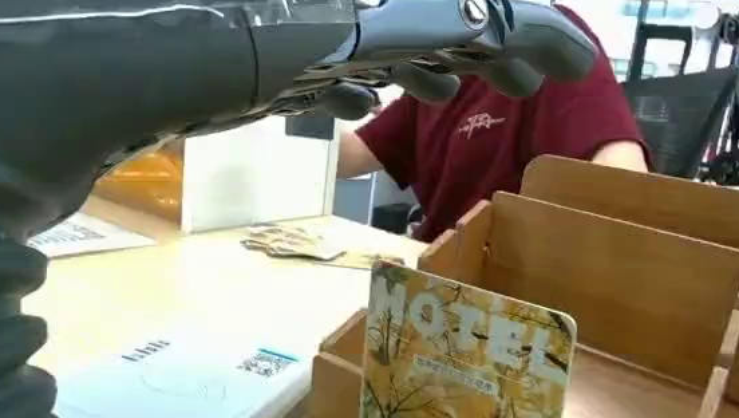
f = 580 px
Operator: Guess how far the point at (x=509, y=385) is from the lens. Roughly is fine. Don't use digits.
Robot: Twelve centimetres
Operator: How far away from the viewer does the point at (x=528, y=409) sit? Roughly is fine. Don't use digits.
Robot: Eleven centimetres
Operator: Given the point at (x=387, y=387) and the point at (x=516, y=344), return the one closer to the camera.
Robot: The point at (x=516, y=344)
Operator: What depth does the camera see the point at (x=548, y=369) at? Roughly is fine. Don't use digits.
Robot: Eleven centimetres
